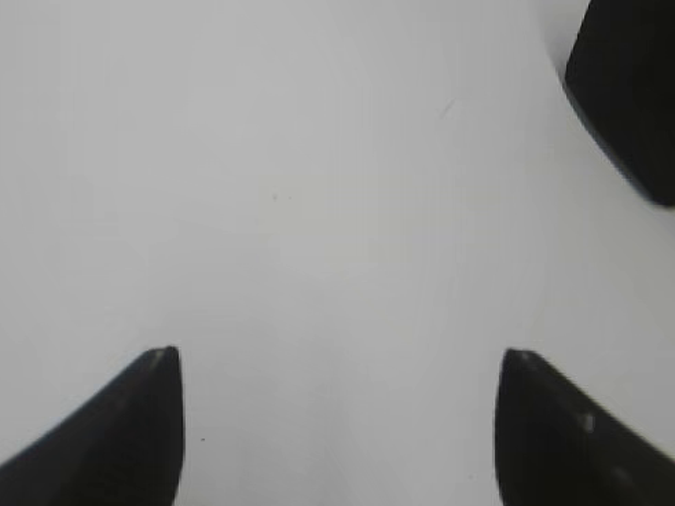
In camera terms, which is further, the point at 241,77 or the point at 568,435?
the point at 241,77

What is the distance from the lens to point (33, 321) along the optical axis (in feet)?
1.147

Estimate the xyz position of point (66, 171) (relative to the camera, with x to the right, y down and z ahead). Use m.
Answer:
(-0.170, -0.051, 0.420)

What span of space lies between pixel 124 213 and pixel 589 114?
0.310m

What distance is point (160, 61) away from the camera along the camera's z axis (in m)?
0.498

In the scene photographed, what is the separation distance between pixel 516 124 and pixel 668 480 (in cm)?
40.8

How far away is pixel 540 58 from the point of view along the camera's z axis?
50.9 centimetres

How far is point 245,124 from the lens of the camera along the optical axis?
17.83 inches

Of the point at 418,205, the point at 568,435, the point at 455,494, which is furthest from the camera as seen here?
the point at 418,205

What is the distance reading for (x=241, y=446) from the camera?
31.1cm

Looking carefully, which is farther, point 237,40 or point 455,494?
point 237,40

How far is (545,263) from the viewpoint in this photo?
15.00 inches

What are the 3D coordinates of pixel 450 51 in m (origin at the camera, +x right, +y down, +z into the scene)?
(0.087, -0.155, 0.514)

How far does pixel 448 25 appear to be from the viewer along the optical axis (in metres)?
0.537

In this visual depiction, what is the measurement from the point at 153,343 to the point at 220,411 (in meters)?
0.052

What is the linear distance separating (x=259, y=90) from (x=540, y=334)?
0.259 m

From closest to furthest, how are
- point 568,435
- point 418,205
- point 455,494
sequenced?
point 568,435, point 455,494, point 418,205

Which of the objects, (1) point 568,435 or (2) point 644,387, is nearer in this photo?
(1) point 568,435

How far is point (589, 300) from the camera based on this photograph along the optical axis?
0.365 metres

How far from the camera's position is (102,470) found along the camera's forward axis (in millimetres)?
81

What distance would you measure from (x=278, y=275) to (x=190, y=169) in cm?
10.3

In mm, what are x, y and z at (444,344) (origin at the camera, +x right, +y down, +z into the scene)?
(54, 46, 345)

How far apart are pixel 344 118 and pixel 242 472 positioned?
0.249 m
